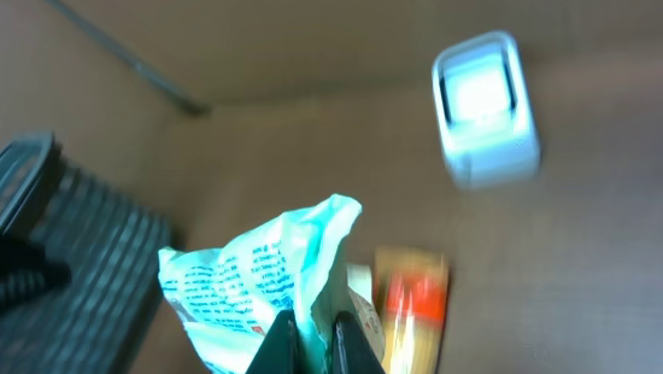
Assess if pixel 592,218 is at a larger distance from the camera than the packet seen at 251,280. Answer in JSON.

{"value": true}

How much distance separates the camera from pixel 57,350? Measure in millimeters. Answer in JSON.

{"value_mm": 541}

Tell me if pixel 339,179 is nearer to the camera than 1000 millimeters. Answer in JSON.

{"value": true}

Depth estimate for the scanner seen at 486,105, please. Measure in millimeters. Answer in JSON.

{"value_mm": 419}

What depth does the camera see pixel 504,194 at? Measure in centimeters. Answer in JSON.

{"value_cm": 44.0}

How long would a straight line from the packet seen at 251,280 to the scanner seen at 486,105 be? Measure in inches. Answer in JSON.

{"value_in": 14.9}

